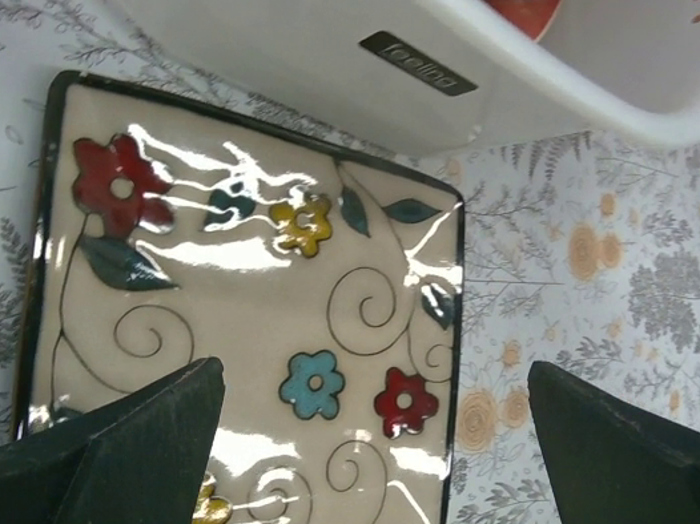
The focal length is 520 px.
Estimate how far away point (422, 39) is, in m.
0.162
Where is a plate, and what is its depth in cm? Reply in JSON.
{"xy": [205, 232], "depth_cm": 22.5}
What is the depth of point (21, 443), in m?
0.086
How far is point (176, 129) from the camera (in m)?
0.212
